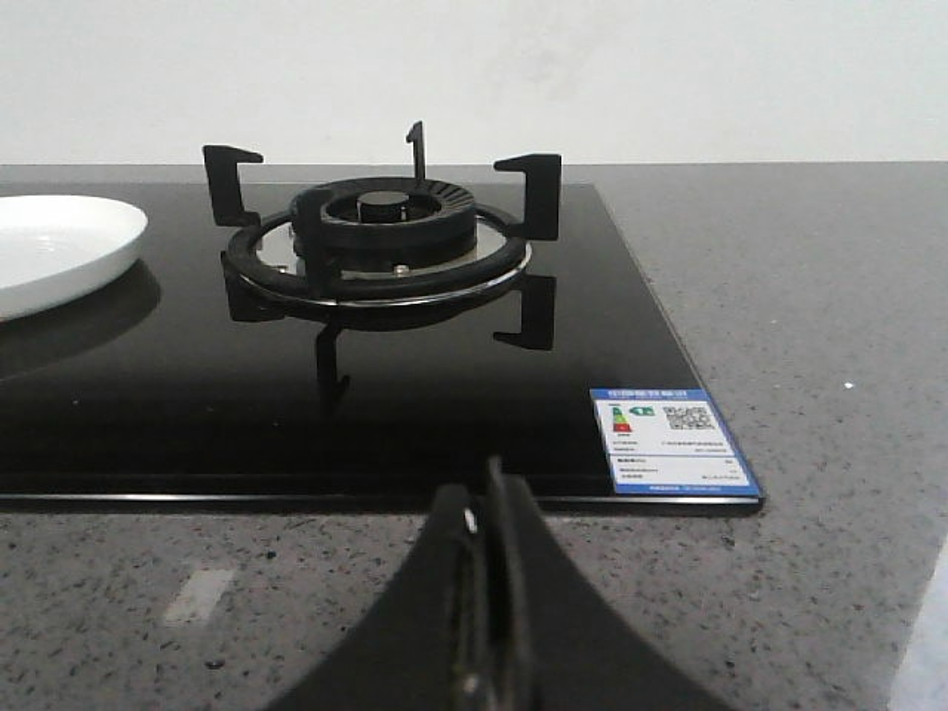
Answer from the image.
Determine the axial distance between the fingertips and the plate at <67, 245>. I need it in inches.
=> 13.3 inches along the approach axis.
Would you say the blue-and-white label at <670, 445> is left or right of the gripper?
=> Right!
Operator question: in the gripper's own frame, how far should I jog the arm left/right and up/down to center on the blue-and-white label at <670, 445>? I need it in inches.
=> The gripper should go 2.6 inches to the right and 2.1 inches down.
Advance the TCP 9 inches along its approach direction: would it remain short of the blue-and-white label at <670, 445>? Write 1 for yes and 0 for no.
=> 0
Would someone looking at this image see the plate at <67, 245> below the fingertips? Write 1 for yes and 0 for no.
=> 0.
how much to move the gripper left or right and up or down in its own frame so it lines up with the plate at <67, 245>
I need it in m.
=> To center the plate at <67, 245> on the tool axis, the gripper moves 0.249 metres to the left and 0.033 metres down.
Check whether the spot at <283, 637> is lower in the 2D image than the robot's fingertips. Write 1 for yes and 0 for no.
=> 1.
